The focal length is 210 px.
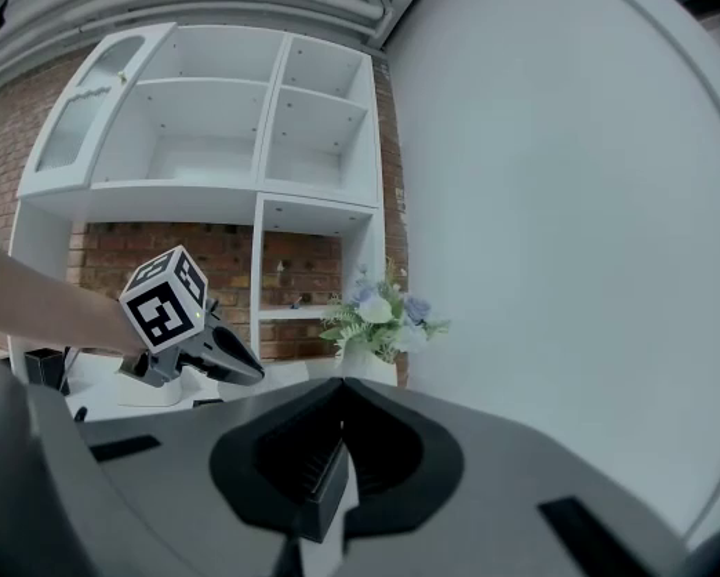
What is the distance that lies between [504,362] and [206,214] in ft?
2.931

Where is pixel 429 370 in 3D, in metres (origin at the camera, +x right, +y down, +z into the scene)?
(0.268, 0.314, 0.761)

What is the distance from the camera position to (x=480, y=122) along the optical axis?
49.8cm

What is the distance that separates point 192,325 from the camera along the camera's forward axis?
6.10 inches

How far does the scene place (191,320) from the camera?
0.153 metres

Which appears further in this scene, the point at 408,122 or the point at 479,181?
the point at 408,122

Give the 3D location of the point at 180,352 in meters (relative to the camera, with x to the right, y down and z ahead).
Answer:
(-0.179, 0.068, 0.163)

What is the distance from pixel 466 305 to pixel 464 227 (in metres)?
0.249

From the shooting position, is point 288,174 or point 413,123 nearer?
point 288,174

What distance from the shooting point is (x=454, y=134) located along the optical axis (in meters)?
0.603

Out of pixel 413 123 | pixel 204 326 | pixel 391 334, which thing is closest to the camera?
pixel 204 326

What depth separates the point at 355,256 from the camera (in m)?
0.567

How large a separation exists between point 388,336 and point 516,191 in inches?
20.05

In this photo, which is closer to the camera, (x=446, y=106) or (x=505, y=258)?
(x=505, y=258)

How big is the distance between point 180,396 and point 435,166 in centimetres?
111.1

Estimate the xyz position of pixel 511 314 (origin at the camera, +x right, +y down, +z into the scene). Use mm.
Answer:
(391, 69, 482)

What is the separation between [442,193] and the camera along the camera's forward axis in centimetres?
69.7

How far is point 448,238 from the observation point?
2.240 ft

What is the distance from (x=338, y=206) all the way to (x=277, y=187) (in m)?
0.139

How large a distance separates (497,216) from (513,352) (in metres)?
0.364

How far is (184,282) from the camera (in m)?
0.155

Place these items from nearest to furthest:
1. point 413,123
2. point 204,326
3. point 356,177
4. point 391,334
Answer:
point 204,326 → point 391,334 → point 356,177 → point 413,123

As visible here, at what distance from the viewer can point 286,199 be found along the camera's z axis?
0.393m
